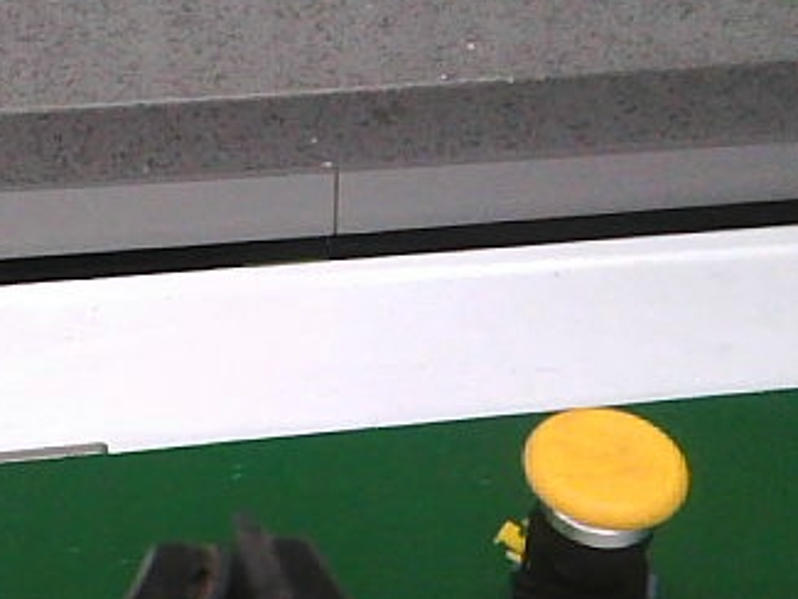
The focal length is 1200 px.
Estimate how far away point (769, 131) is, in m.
0.564
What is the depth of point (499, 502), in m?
0.383
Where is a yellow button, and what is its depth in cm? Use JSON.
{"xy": [605, 470], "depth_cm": 29.9}
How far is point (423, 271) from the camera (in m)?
0.587
